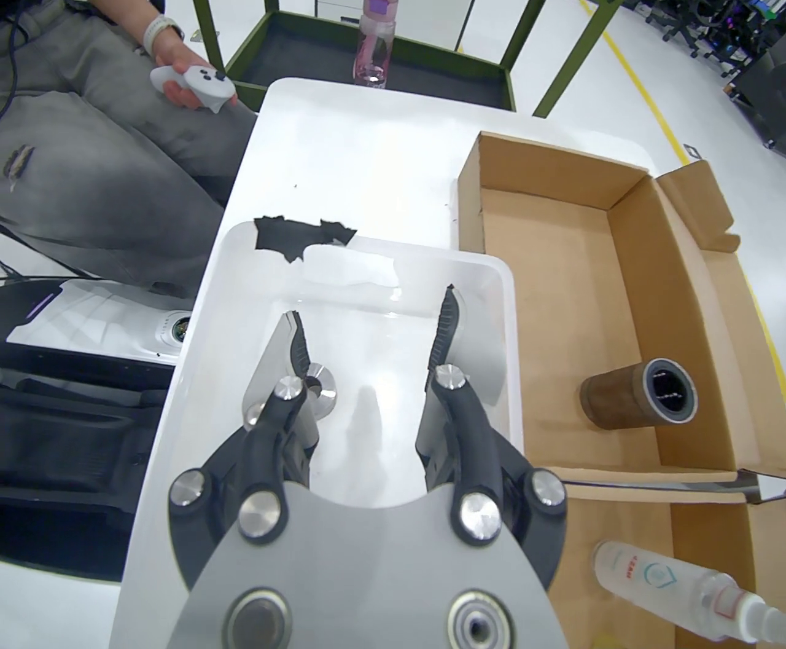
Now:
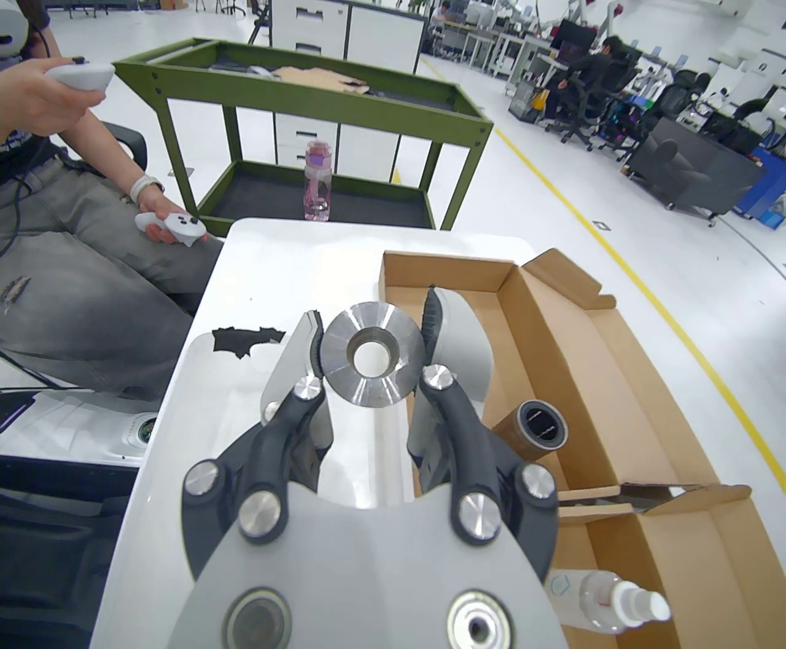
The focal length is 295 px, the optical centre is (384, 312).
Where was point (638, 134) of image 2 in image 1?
[754, 48]
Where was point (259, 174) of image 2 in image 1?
[298, 32]
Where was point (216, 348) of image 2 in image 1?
[259, 245]
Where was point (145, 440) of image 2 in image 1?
[179, 339]
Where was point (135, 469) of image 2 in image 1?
[171, 368]
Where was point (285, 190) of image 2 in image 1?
[329, 55]
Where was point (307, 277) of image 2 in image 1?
[365, 163]
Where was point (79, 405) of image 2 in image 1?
[108, 297]
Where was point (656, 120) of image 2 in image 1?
[777, 35]
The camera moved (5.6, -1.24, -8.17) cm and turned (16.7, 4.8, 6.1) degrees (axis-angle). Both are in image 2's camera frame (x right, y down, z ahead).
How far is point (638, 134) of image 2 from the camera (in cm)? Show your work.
In image 1: (754, 48)
Lens distortion: too large to triangulate
Depth ≈ 321.0 cm
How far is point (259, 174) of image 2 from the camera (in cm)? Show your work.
In image 1: (298, 32)
Lens distortion: too large to triangulate
Depth ≈ 98.6 cm
